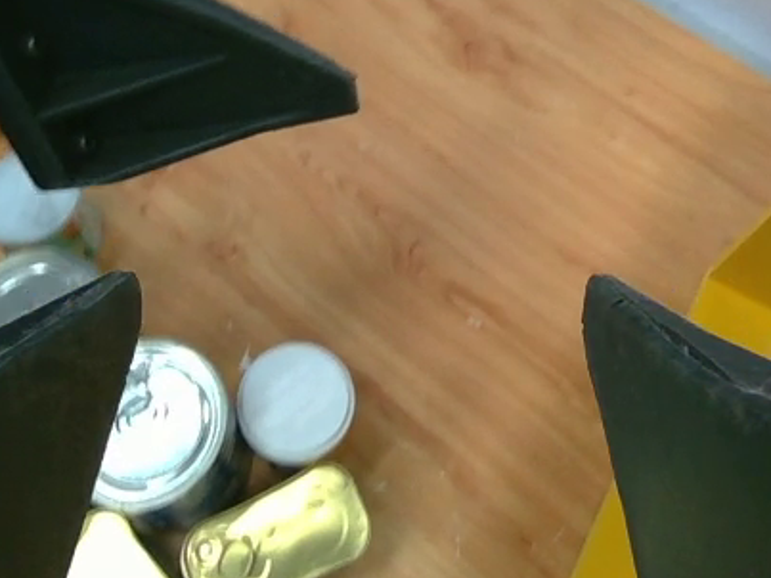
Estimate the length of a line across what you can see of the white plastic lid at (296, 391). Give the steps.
True size ≈ 6.8 cm
Opposite edges: (296, 343), (296, 466)
Apparent size = 466 - 343 = 123 px
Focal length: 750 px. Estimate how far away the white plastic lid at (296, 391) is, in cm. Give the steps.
Depth = focal length × true size / apparent size = 750 × 6.8 / 123 = 41.5 cm
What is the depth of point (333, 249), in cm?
54.8
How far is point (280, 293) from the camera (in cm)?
52.9
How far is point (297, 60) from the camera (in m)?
0.186
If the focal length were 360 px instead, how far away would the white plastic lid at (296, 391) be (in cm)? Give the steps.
Depth = focal length × true size / apparent size = 360 × 6.8 / 123 = 19.9 cm
